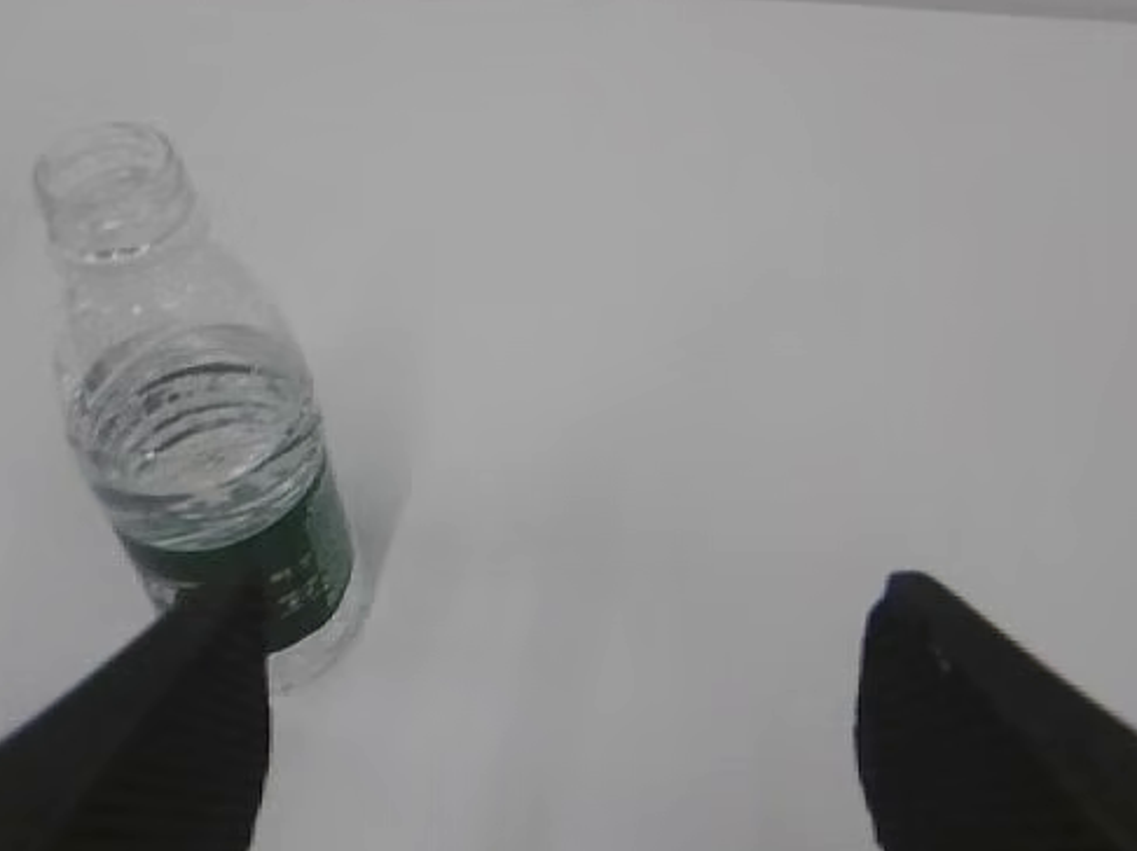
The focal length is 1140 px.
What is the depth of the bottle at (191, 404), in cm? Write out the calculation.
Actual span ≈ 5.7 cm
Edges: (76, 456), (302, 355)
Span in pixels = sqrt((302 - 76)^2 + (456 - 355)^2) = 248 px
Depth = focal length * actual span / span in pixels = 1140 * 5.7 / 248 = 26.2 cm
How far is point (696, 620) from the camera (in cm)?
35.4
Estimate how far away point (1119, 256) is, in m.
0.457
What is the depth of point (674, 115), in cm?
52.7
